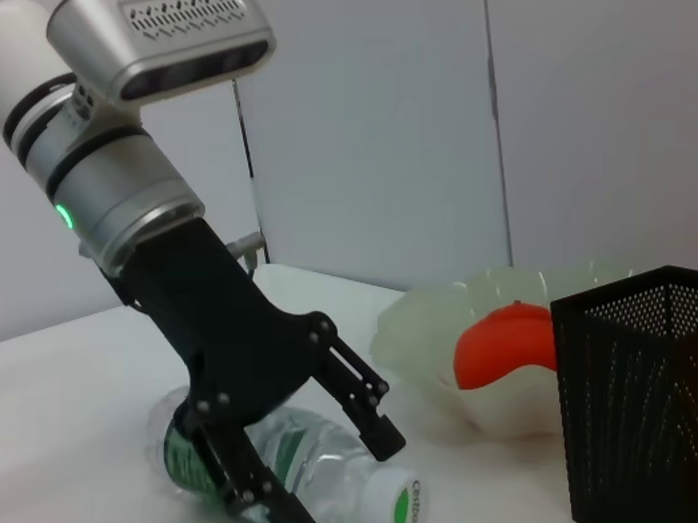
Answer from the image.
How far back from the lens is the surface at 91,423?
I'd estimate 59.9 centimetres.
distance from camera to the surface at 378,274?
Depth: 84.3 centimetres.
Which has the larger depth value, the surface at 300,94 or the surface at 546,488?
The surface at 300,94 lies farther out.
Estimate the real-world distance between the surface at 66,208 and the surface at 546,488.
27.7 centimetres or so.
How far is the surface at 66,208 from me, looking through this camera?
It's about 36.8 centimetres away.
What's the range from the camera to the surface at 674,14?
The camera is 50.4 centimetres from the surface at 674,14.
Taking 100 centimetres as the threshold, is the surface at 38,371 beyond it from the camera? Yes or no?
no
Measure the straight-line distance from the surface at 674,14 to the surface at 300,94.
Approximately 43.9 centimetres.
